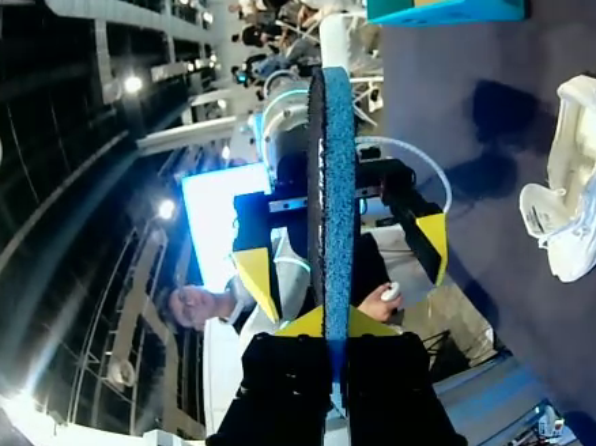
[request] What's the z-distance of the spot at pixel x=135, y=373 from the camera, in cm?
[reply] ~428.1cm
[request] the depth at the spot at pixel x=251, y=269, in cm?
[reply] ~15.2cm
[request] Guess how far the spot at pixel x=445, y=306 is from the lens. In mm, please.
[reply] ~2113mm
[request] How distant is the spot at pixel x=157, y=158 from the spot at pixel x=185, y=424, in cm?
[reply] ~622.5cm
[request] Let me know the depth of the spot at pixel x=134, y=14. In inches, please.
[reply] ~183.1in
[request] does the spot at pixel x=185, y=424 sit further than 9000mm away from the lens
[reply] no
